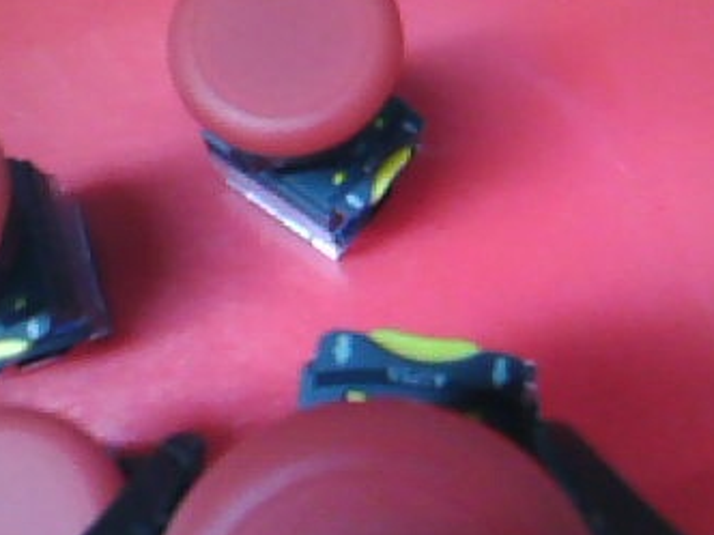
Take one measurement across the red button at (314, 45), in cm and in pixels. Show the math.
Physical span ≈ 3.8 cm
Edges: (168, 45), (401, 45)
Span in pixels = 401 − 168 = 233 px
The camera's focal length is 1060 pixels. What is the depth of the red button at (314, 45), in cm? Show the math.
Distance from the camera = focal length × physical span / span in pixels = 1060 × 3.8 / 233 = 17.3 cm
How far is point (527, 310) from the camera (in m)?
0.234
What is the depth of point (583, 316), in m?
0.233
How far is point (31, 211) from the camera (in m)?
0.204
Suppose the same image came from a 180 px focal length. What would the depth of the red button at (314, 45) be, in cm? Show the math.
Distance from the camera = focal length × physical span / span in pixels = 180 × 3.8 / 233 = 2.9 cm
